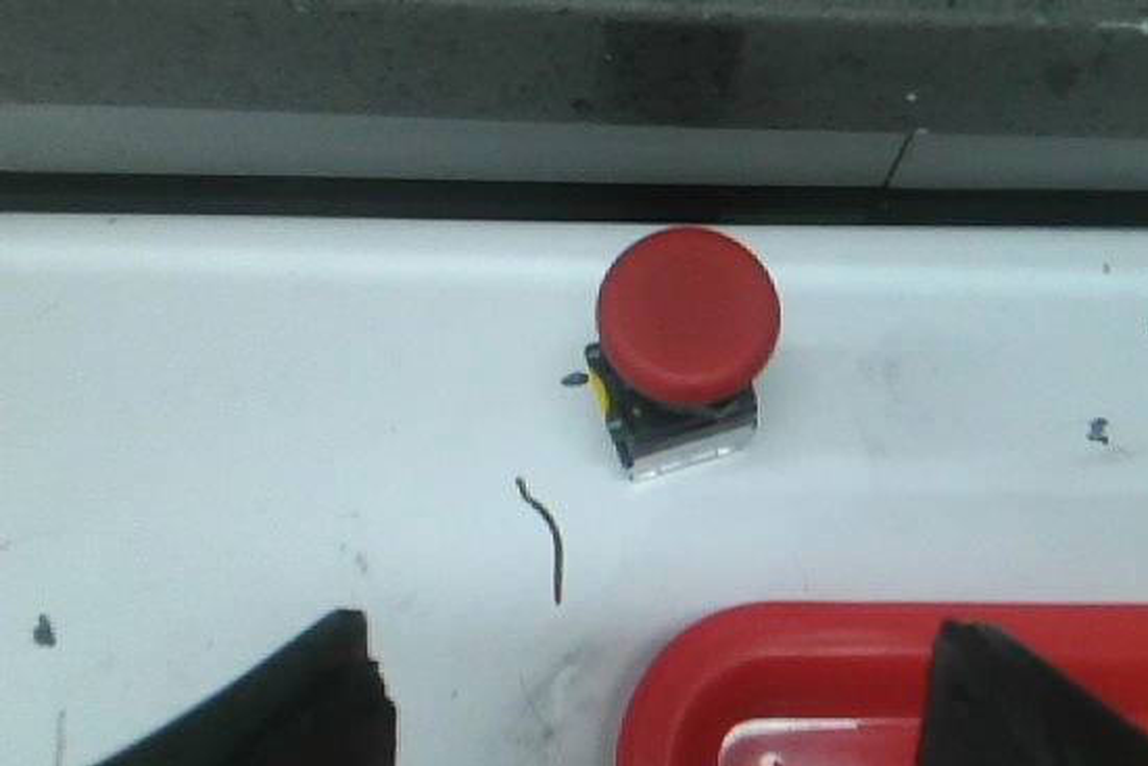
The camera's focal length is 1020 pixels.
The red button less wide than 20 mm?
Nope.

Estimate how far from the lens the red button is. Report lengths in mm.
212

